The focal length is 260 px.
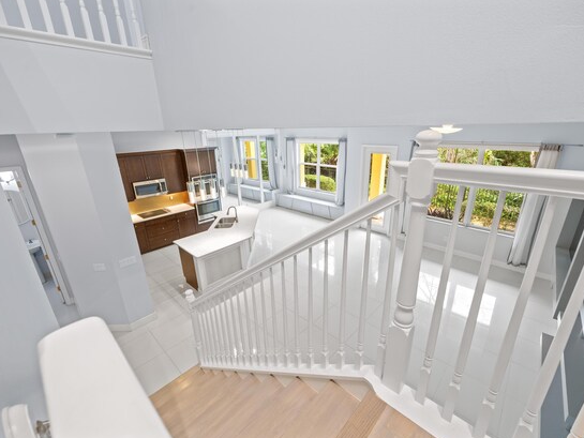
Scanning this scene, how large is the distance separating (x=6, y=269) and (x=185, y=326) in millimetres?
3182

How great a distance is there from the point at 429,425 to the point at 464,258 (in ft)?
17.7

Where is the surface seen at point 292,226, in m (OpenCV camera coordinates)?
(0.03, 0.22, 7.81)

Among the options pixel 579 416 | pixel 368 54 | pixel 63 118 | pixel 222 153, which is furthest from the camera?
pixel 222 153

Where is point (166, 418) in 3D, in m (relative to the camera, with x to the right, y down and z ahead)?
(-1.06, 1.69, 2.29)

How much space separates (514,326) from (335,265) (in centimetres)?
464

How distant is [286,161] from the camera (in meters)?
8.84

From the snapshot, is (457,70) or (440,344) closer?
(457,70)

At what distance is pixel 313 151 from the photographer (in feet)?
27.2

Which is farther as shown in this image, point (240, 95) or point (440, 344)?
point (440, 344)

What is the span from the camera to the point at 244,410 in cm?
178

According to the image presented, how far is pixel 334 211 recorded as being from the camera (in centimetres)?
785

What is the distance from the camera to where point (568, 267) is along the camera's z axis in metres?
3.46

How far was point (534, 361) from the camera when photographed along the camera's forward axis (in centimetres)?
312

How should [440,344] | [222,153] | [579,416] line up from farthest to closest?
[222,153] → [440,344] → [579,416]

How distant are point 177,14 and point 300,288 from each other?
13.1 feet

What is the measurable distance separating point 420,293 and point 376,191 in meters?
3.29

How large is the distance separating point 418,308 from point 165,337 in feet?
12.2

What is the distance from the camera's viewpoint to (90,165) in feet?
10.4

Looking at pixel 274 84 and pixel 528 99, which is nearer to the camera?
pixel 528 99

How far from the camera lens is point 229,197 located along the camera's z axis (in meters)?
10.8

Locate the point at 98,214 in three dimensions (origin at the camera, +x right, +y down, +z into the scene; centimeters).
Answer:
(-236, -5, 332)

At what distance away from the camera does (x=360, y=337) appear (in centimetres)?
144
